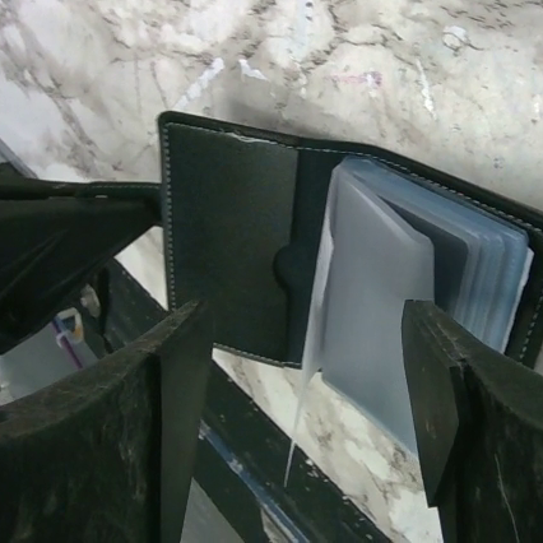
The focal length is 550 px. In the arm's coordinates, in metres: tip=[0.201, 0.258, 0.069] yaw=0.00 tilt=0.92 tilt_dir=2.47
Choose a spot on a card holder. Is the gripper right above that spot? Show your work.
Card holder: at (245, 176)
Spot straight below the gripper: (386, 274)
Gap right in the image ≈ -0.065 m
Gap up in the image ≈ 0.020 m
Image right, in the arm's axes = (cos(yaw), sin(yaw)) = (cos(0.00), sin(0.00)) = (1.000, 0.000)
Image up, in the arm's axes = (-sin(yaw), cos(yaw)) = (0.000, 1.000)
Move = gap right × image right + gap up × image up = -0.065 × (1.000, 0.000) + 0.020 × (0.000, 1.000) = (-0.065, 0.020) m
New position = tip + move = (0.201, 0.258) + (-0.065, 0.020) = (0.136, 0.278) m
Length of the move = √((-0.065)² + 0.020²) = 0.068 m
Lined up (within 0.02 m)? 0.068 ≥ 0.02, so no
